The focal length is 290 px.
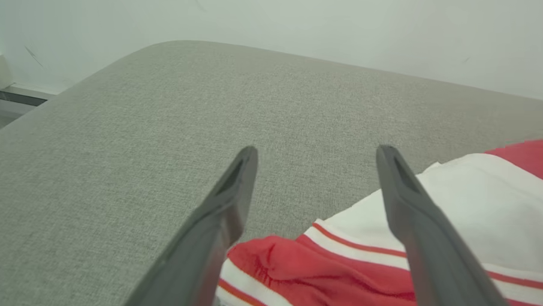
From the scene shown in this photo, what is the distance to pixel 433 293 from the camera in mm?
59

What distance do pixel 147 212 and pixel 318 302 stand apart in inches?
5.27

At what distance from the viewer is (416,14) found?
20.98 inches

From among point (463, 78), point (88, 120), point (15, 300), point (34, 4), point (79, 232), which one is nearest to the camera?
point (15, 300)

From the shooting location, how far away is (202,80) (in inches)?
14.42

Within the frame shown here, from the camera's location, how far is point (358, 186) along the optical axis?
0.756 feet

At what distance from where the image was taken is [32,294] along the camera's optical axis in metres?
0.183

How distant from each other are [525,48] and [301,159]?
0.599m

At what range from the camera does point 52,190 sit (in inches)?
9.27

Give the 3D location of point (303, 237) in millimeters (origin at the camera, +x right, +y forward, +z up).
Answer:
(21, 189, -55)

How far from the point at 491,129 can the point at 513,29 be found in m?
0.376

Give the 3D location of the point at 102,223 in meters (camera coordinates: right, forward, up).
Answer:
(-0.114, 0.213, -0.048)

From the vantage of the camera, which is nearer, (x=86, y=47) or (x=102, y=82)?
(x=102, y=82)

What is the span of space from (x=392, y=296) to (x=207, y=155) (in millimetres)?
178

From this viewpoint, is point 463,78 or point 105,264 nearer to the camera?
point 105,264

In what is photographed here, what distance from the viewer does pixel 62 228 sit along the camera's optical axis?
0.694ft

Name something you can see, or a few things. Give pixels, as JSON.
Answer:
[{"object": "stripy band", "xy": [350, 278]}]

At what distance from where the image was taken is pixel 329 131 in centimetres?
28.4
